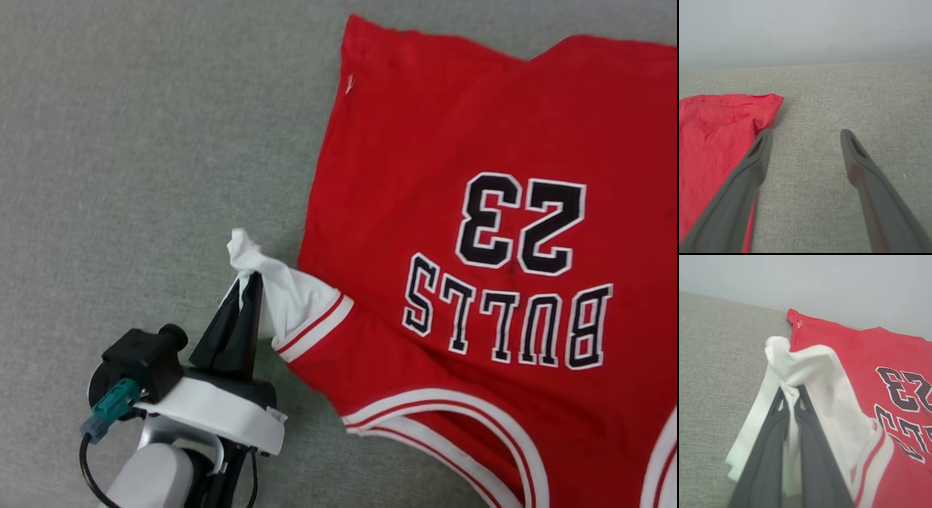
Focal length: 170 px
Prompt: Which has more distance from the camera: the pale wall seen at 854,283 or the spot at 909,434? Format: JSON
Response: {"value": "pale wall seen at 854,283"}

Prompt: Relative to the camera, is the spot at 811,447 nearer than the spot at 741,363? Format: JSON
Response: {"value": true}

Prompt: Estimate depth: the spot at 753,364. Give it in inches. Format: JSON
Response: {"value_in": 8.0}

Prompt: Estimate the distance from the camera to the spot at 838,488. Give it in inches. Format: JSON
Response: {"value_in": 2.2}

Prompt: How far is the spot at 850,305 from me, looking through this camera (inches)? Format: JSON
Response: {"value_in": 20.8}

